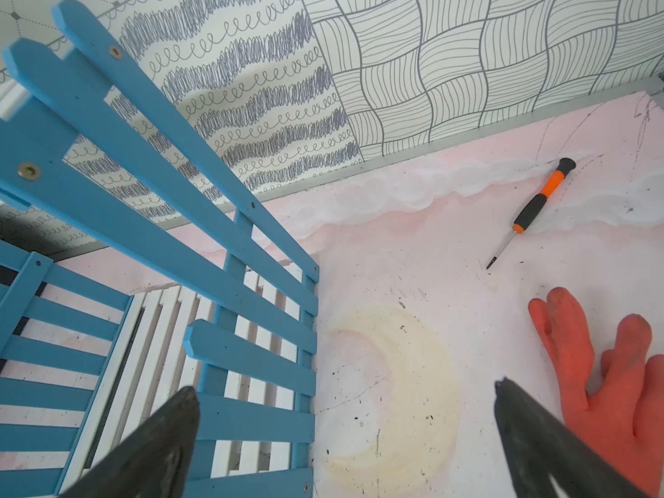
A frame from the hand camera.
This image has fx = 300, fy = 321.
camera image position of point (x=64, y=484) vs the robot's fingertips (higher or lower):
Lower
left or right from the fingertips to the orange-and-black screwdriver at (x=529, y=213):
Right
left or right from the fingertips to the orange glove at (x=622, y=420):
Right
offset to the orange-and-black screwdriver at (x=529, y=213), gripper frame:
Right by 18.8 cm, down by 3.8 cm, forward by 22.2 cm
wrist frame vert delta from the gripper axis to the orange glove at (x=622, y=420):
Down by 10.7 cm
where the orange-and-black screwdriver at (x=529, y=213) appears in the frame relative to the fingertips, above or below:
Above
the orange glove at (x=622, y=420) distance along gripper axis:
6.5 cm
